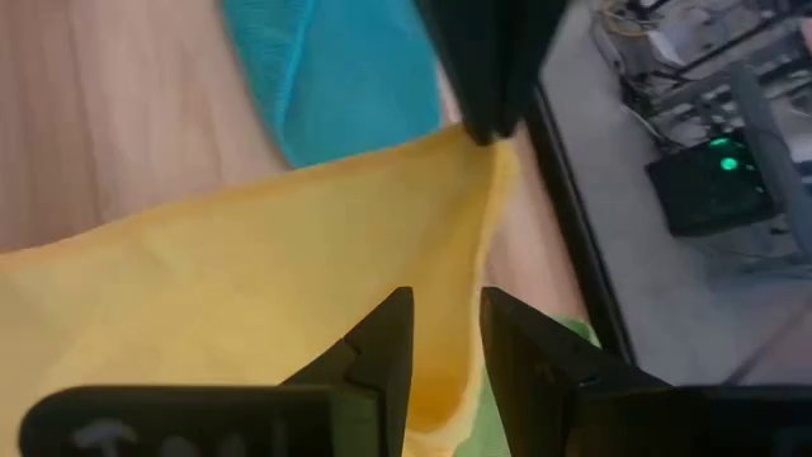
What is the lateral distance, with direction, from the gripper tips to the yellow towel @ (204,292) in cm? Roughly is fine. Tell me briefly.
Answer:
10 centimetres left.
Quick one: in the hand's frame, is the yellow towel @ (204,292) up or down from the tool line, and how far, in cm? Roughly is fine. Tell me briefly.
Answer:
Shift 3 centimetres down.
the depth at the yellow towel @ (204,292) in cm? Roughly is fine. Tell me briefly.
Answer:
It's 18 centimetres away.
